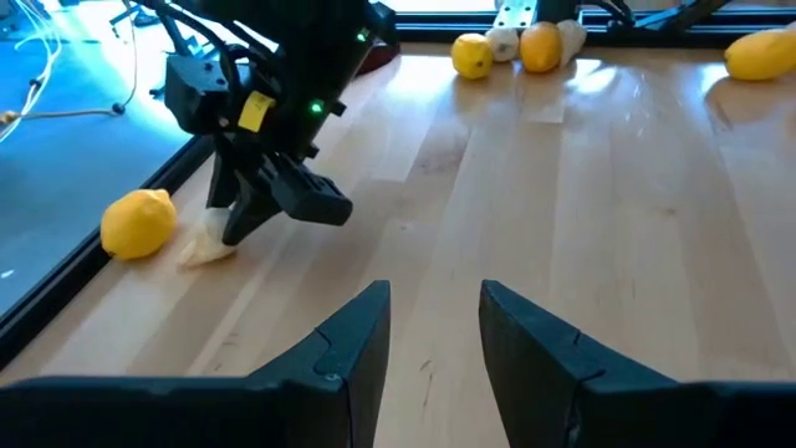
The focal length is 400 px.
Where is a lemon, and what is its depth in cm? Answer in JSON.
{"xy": [139, 218], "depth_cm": 34.6}
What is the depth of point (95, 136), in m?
2.249
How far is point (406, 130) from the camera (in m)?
0.454
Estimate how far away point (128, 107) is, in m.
2.443
